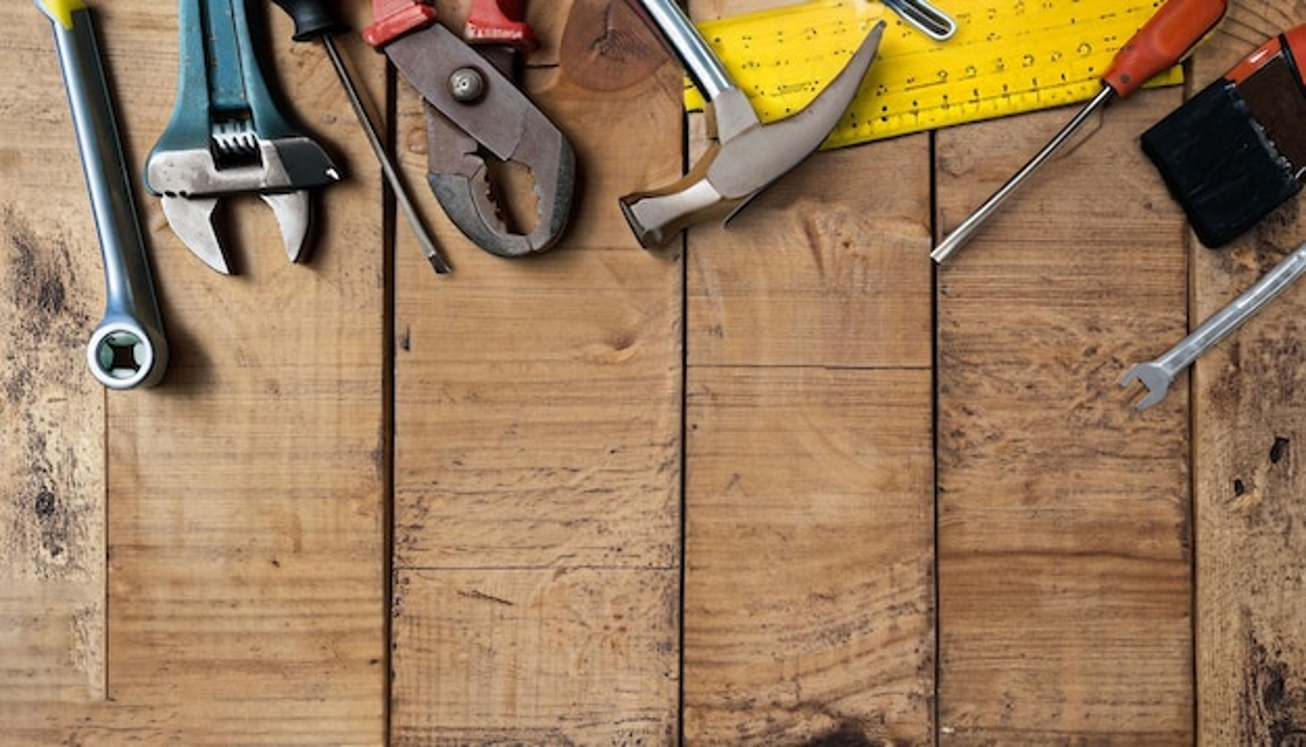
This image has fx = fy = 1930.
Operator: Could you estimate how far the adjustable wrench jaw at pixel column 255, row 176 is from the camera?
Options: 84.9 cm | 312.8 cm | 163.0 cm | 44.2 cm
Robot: 84.9 cm
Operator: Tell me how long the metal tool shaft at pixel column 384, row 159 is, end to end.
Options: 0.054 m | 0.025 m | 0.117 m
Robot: 0.117 m
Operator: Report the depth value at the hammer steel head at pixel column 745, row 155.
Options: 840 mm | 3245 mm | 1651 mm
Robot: 840 mm
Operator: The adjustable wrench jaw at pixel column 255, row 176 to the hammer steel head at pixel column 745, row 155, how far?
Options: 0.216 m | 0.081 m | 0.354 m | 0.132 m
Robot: 0.216 m
